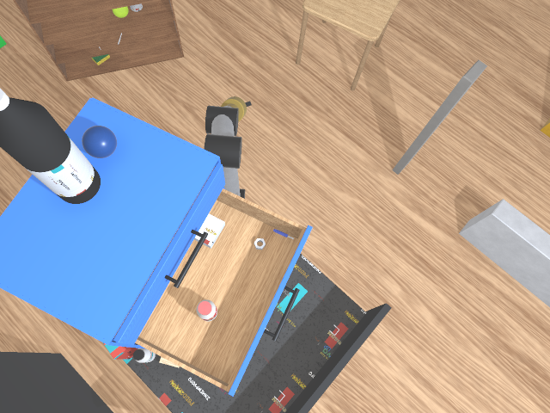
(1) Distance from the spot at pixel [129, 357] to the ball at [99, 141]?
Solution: 75.9 cm.
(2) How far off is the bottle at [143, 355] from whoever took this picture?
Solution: 122.0 cm.
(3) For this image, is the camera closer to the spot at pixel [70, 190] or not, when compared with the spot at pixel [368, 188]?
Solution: Yes.
